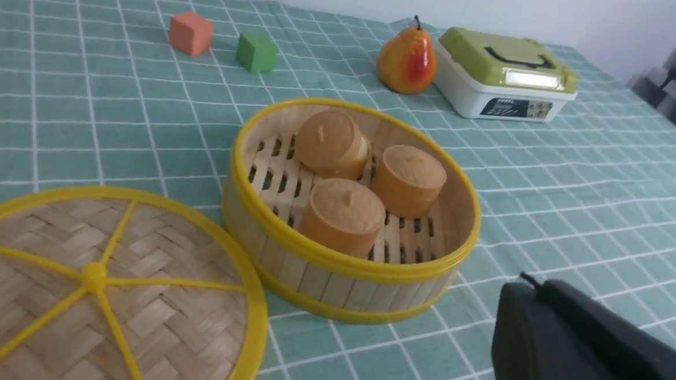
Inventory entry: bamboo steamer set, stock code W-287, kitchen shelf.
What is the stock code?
The stock code is W-287.
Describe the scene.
A round steamer with a yellow rim holds three brownish, rounded items on a green gridded surface, with a woven round lid to its left. Behind them are a reddish block, a green block, a pear and a white container with a green lid. Dark gripper parts show at the lower right.
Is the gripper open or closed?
It isn't clear from this view, since only dark parts of it show at the lower right.
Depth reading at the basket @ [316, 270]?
14.2 inches.
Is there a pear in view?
Yes, there is a pear on the table.
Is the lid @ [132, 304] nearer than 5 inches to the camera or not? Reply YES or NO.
NO.
